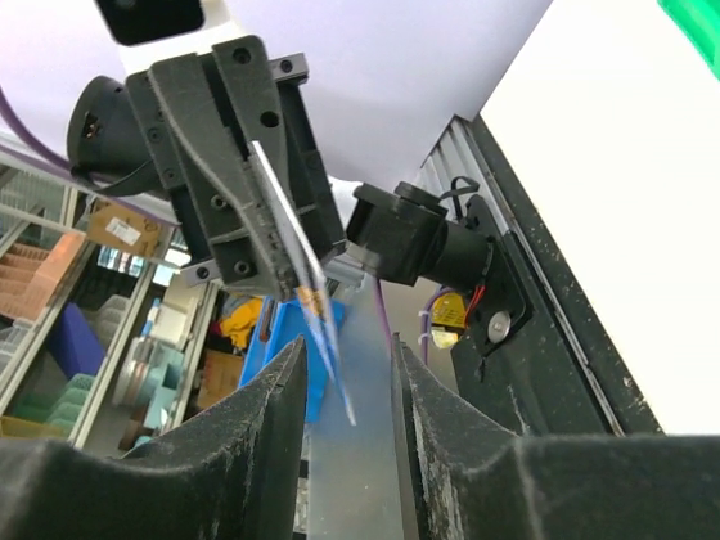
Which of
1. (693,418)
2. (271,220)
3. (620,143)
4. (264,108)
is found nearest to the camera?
(271,220)

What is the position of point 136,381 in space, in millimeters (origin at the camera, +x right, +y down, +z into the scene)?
(-1029, 514, 2319)

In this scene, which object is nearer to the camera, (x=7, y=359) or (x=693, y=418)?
(x=693, y=418)

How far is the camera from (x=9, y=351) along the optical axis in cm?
217.6

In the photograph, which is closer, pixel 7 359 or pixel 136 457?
pixel 136 457

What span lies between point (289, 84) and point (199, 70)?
0.146 feet

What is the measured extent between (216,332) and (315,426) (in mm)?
2016

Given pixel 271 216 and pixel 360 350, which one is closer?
pixel 271 216

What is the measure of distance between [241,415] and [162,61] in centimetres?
17.0

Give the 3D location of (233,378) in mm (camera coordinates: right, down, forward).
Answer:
(-625, 538, 2489)

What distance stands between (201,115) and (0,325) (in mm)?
2668

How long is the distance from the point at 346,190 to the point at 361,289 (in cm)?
38.6

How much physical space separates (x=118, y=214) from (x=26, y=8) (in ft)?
5.978

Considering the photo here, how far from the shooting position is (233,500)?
6.8 cm

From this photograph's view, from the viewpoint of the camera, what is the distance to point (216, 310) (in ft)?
9.058

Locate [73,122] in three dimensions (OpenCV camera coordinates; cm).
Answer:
(-15.8, -8.1, 28.1)

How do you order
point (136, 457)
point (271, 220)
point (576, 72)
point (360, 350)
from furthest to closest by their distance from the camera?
point (360, 350), point (576, 72), point (271, 220), point (136, 457)

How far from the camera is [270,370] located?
11.8cm

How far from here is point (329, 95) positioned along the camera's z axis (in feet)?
2.291

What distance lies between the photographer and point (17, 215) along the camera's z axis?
2.495 metres

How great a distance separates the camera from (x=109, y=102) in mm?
287

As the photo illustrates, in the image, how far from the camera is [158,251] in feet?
8.197

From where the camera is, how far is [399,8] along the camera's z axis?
2.069 feet
